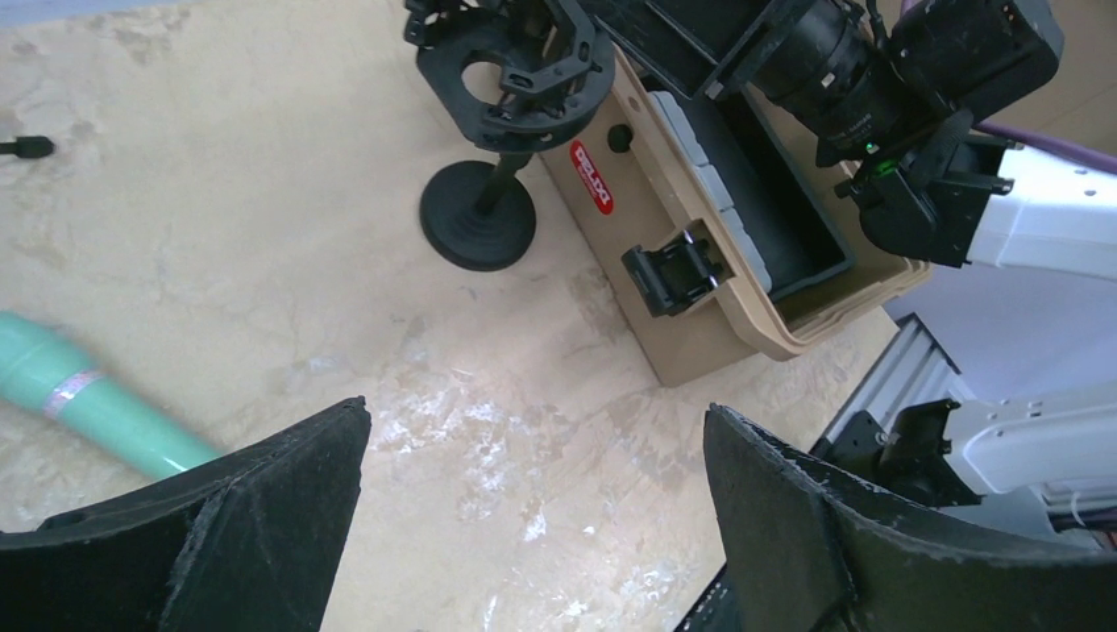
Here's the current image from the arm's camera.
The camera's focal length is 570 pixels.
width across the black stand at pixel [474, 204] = 11.0 cm
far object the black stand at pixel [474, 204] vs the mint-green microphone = the black stand
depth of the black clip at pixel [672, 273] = 43.3 cm
